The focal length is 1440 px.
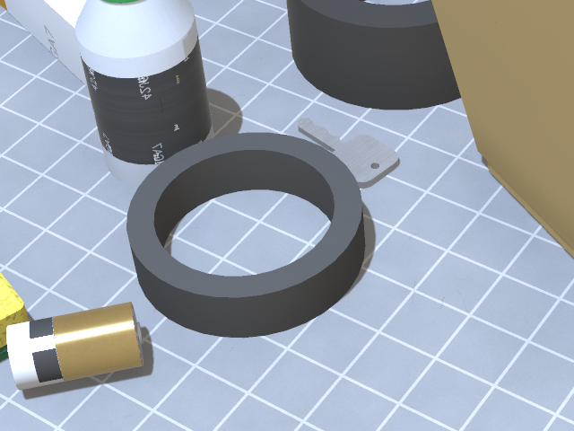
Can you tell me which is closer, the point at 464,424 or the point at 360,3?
the point at 464,424

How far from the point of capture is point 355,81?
0.672 metres

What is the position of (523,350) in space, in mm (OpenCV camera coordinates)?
(93, 53, 566)

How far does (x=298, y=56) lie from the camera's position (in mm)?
698

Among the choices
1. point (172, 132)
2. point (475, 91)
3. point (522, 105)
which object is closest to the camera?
point (522, 105)

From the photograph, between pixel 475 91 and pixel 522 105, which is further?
pixel 475 91

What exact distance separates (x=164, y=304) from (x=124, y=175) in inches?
3.43

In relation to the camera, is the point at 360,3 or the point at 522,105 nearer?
the point at 522,105

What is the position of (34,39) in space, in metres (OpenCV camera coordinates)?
(-0.130, -0.091, 0.743)

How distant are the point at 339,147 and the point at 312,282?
0.101 m

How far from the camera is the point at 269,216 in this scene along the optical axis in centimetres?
63.3

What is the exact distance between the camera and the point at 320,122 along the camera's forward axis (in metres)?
0.675

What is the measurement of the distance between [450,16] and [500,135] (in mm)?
60

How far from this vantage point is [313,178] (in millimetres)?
623

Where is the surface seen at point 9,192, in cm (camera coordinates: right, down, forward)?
(-12.7, -1.0, 65.9)

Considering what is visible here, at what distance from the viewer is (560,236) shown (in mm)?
600

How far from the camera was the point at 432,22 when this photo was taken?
2.112 feet

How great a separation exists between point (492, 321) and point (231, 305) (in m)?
0.105

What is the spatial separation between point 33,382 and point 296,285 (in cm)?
11.0

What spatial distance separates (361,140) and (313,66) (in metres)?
0.051

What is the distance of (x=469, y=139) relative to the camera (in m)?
0.658

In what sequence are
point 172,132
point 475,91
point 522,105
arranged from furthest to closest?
point 172,132 → point 475,91 → point 522,105

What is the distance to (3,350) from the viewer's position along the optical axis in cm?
58.3
